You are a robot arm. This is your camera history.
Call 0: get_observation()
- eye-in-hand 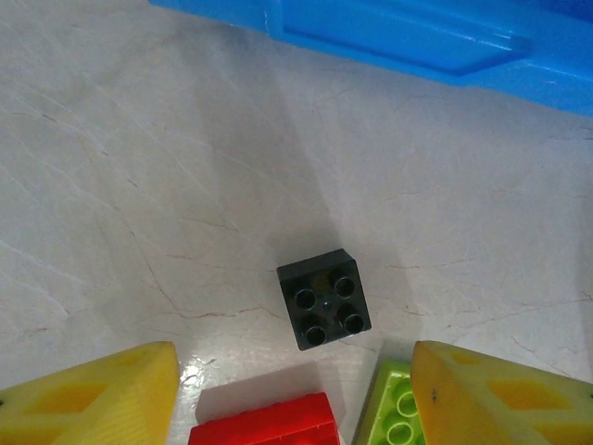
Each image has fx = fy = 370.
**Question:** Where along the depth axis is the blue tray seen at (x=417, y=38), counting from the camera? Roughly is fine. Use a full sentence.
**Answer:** The distance between the lens and the blue tray seen at (x=417, y=38) is 108 millimetres.

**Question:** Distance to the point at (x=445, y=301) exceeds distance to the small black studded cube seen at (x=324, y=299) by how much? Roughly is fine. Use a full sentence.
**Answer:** Relative to the camera, the point at (x=445, y=301) is deeper than the small black studded cube seen at (x=324, y=299) by 25 millimetres.

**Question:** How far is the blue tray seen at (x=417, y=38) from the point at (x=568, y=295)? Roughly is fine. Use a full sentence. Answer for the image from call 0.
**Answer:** The blue tray seen at (x=417, y=38) and the point at (x=568, y=295) are 155 millimetres apart.

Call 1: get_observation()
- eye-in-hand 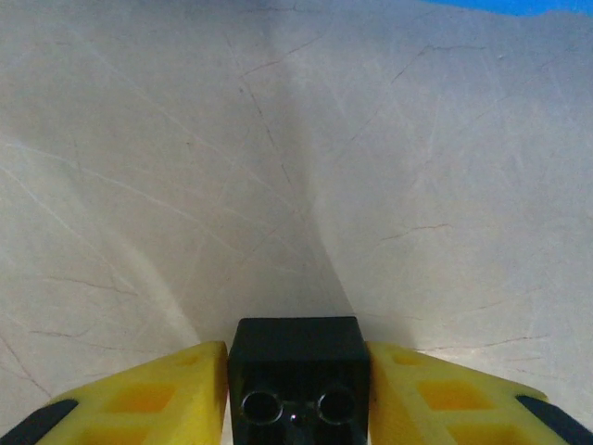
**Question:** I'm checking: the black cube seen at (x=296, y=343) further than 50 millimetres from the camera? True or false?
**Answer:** true

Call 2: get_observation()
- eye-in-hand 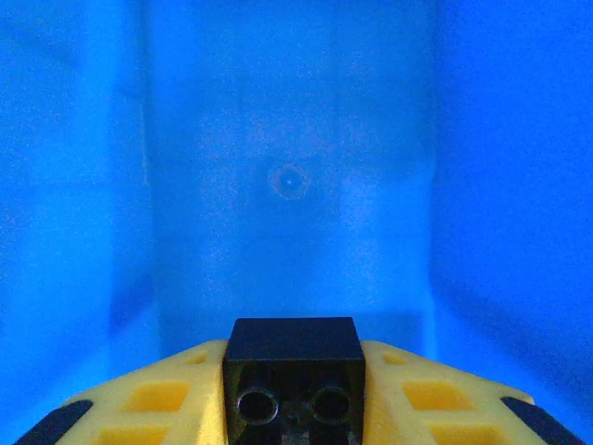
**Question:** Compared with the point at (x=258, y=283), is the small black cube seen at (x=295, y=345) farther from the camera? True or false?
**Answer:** false

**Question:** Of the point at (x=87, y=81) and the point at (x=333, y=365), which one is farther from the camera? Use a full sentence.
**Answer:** Ranking the point at (x=333, y=365) and the point at (x=87, y=81) by depth, the farther comes out as the point at (x=87, y=81).

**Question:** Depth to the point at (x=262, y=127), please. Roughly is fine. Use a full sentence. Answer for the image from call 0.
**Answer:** From where the picture was taken, the point at (x=262, y=127) is about 150 millimetres away.

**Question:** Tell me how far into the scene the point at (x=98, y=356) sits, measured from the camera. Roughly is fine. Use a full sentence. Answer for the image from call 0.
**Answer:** The point at (x=98, y=356) has a depth from the camera of 158 millimetres.

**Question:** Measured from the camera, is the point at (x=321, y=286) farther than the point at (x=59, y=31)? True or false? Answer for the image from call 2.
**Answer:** true

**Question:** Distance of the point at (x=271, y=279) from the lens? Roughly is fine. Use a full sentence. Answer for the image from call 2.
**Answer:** The point at (x=271, y=279) appears at a camera distance of 166 millimetres.

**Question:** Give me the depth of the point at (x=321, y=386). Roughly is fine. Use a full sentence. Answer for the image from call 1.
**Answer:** The camera's distance to the point at (x=321, y=386) comes out to 80 millimetres.

